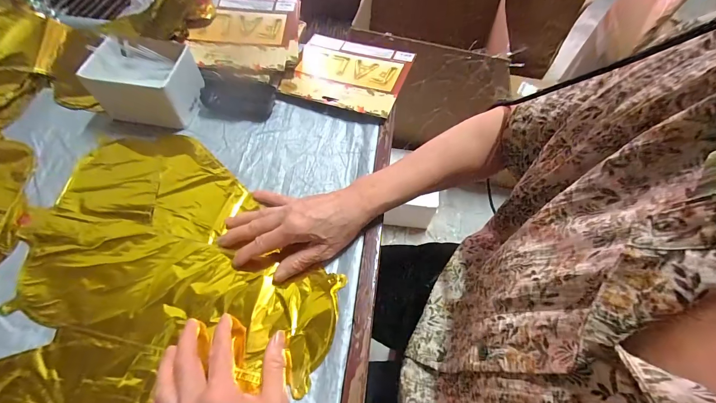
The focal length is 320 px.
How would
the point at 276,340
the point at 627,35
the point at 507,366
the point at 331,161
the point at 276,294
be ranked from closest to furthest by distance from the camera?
the point at 507,366 → the point at 276,340 → the point at 276,294 → the point at 331,161 → the point at 627,35

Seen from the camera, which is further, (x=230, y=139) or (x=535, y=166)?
(x=230, y=139)

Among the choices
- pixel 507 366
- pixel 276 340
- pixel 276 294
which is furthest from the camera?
pixel 276 294

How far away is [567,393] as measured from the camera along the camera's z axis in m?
0.198

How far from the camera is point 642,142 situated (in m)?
0.222

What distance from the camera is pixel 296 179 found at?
1.463ft

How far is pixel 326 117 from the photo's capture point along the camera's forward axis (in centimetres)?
49.9

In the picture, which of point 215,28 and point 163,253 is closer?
point 163,253

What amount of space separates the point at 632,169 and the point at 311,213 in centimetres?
28.1

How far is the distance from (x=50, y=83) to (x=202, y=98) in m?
0.259

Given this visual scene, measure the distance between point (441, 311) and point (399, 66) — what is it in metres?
0.387

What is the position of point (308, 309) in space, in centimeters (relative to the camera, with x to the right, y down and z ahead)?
(-5.4, 11.8, 35.3)

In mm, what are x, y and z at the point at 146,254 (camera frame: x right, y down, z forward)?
(-252, 63, 384)

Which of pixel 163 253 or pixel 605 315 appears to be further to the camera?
pixel 163 253

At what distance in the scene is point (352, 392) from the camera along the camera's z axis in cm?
30.6

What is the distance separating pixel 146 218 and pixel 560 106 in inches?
19.42

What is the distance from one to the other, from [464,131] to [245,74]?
345 mm

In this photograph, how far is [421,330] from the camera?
1.301ft

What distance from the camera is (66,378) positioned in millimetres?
318

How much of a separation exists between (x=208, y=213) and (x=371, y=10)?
1.097 metres

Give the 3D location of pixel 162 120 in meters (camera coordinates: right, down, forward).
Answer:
(-0.291, -0.120, 0.479)

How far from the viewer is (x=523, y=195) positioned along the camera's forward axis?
352 mm

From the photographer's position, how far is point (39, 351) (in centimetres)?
33.0
